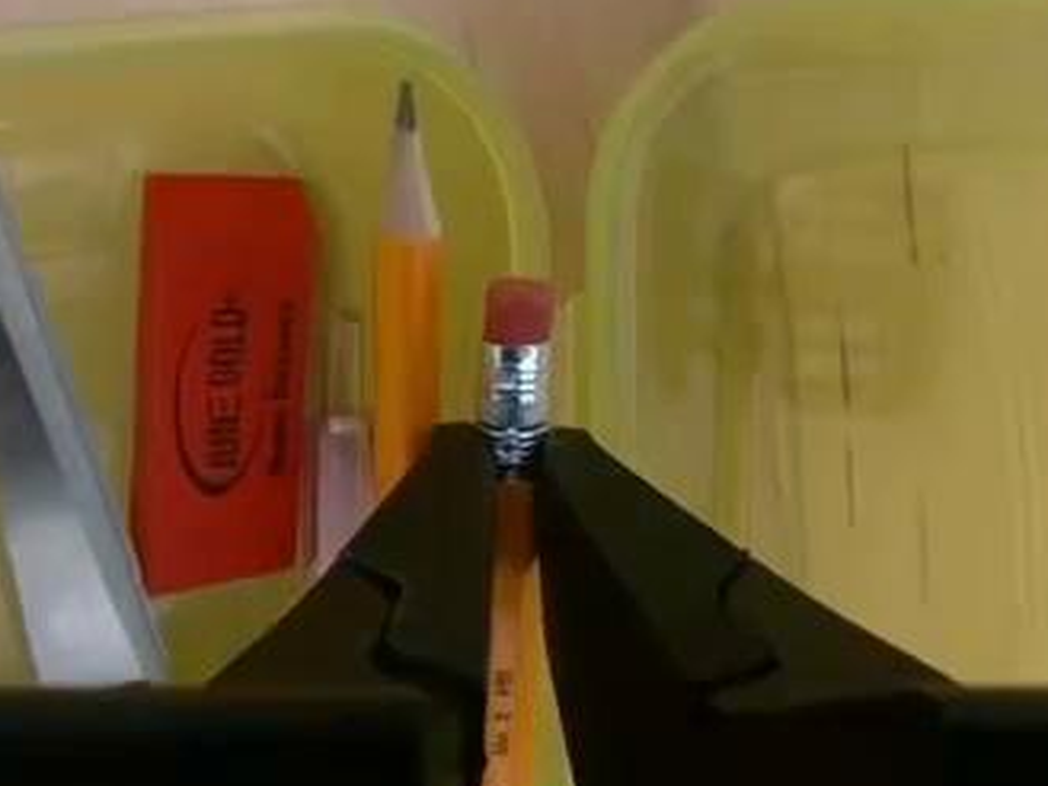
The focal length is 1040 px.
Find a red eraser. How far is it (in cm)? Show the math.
Pixel: (222, 378)
Endpoints: (219, 581), (231, 173)
Apparent span = √((231 − 219)² + (581 − 173)²) = 408 px
Actual span ≈ 5.4 cm
Depth = focal length × actual span ÷ apparent span = 1040 × 5.4 ÷ 408 = 13.8 cm
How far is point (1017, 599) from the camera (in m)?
0.166
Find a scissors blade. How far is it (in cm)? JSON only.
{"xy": [33, 461], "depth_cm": 13.3}
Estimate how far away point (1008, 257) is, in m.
0.147
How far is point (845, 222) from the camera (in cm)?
14.7
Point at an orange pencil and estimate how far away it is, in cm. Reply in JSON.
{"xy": [516, 400], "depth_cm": 10.2}
